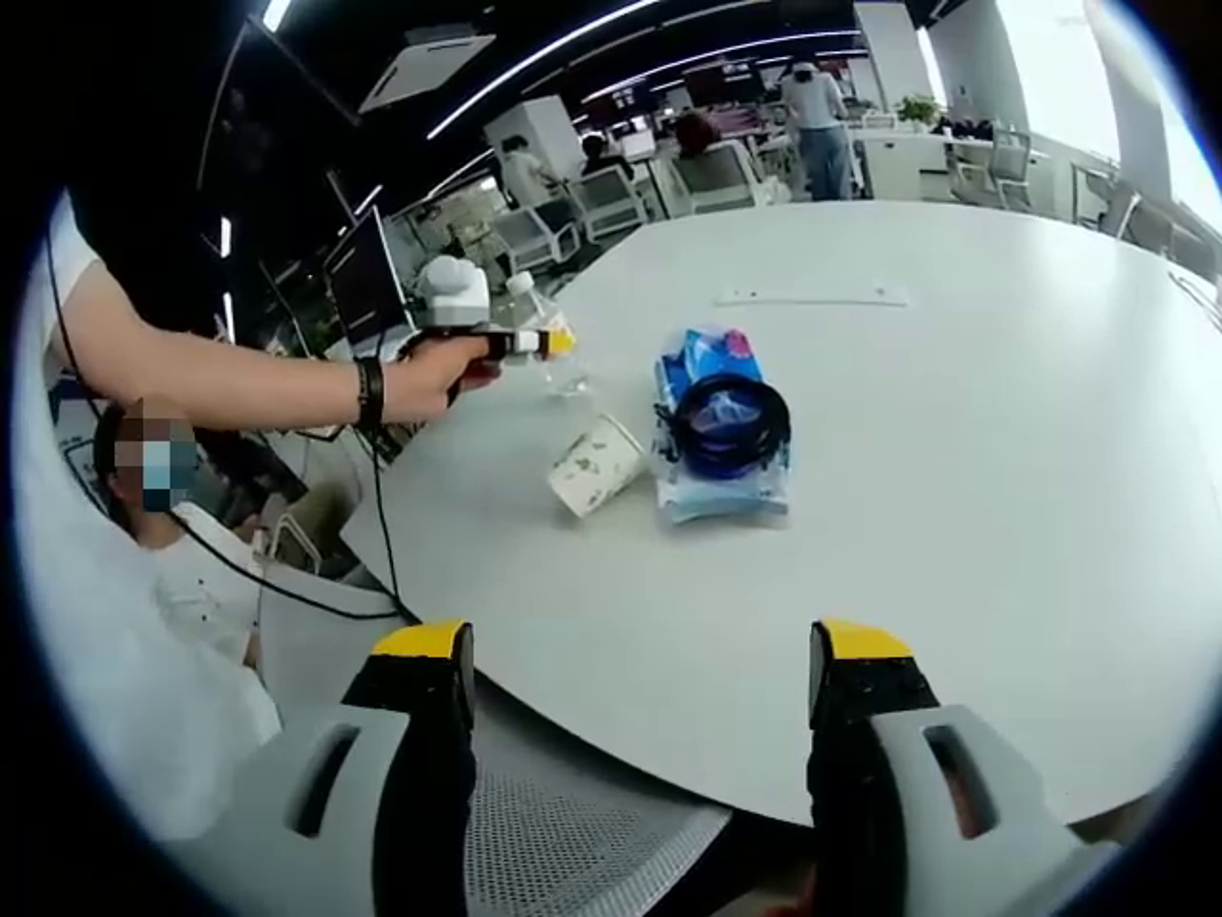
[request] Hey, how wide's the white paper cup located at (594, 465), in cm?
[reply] 5.9 cm.
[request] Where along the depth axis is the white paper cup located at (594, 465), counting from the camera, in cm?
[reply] 34.2 cm.
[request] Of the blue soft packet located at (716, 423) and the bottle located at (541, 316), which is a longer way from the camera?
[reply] The bottle.
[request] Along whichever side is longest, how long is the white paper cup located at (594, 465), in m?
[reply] 0.084 m.
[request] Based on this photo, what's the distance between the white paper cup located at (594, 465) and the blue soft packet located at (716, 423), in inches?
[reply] 4.4 in.
